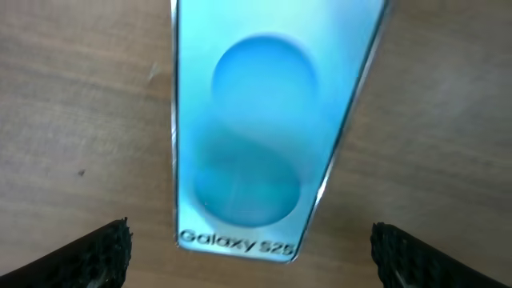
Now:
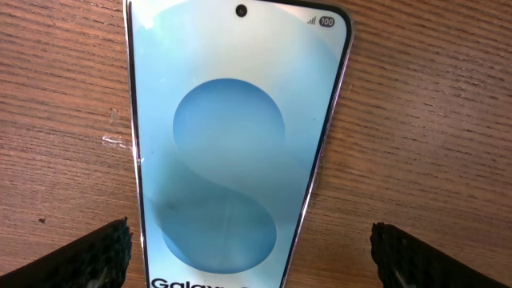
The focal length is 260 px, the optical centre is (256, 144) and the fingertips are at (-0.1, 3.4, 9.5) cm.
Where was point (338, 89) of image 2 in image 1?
[374, 48]
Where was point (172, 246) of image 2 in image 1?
[201, 198]
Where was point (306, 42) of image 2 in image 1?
out of view
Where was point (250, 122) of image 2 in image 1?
[285, 79]
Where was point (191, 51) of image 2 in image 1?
[236, 6]
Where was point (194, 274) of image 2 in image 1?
[220, 227]
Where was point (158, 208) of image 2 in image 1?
[191, 163]
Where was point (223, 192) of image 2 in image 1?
[253, 149]
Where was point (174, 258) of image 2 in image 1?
[203, 210]
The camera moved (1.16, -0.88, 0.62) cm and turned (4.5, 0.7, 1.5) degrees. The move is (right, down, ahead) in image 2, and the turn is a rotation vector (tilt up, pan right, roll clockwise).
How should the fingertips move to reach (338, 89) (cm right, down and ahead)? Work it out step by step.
In image 1: (374, 48)
Lens distortion: small
With the camera's turn undone = (374, 48) rotated by (-4.5, -0.7, -1.5) degrees = (365, 68)
Parallax in x = 365 - 338 = 27 px
Pixels from centre = 365 - 256 = 109 px
Depth = (focal length · move right - pixels from centre · move ahead) / parallax = (260 · 1.16 - 109 · 0.62) / 27 = (301.6 - 67.58) / 27 = 234.02 / 27 = 8.7 cm
Right of the camera = (x - centre x) · depth / focal length = (338 - 256) · 8.7 / 260 = 2.7 cm
Down from the camera = (y - centre y) · depth / focal length = (89 - 144) · 8.7 / 260 = -1.8 cm
From the fingertips = (right, down, depth) - fingertips = (2.7, -1.8, 8.7) - (-0.1, 3.4, 9.5) = (2.8, -5.2, -0.8) cm
Would the fingertips close on that exact spot? no
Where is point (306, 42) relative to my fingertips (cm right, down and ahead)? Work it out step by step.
In image 1: out of view, so can't triangulate
Estimated depth ≈ 8.2 cm
Right of the camera = (x - centre x) · depth / focal length = (306 - 256) · 8.2 / 260 = 1.6 cm
Down from the camera = (y - centre y) · depth / focal length = (42 - 144) · 8.2 / 260 = -3.2 cm
From the fingertips = (right, down, depth) - fingertips = (1.6, -3.2, 8.2) - (-0.1, 3.4, 9.5) = (1.7, -6.6, -1.3) cm
Would the fingertips close on that exact spot? no
